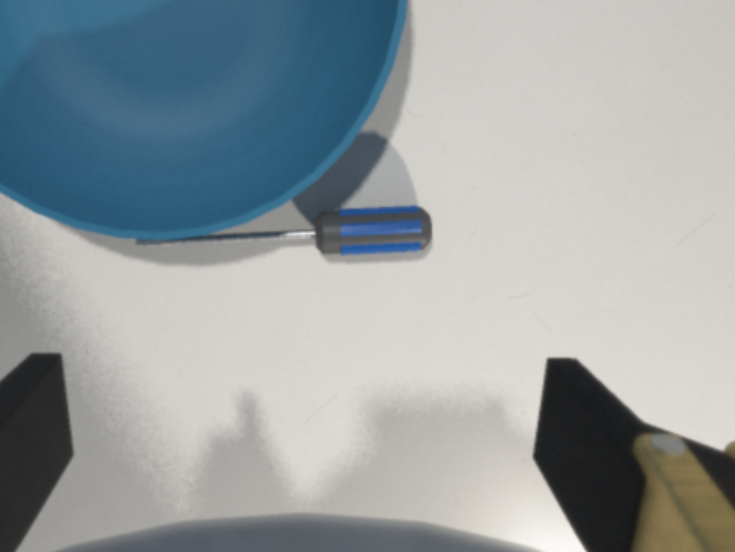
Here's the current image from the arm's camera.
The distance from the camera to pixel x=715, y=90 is 255 mm.
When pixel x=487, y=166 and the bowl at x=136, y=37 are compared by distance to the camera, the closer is the bowl at x=136, y=37.
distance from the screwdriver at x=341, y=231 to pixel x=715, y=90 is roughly 162 mm
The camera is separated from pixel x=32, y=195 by 204 mm.
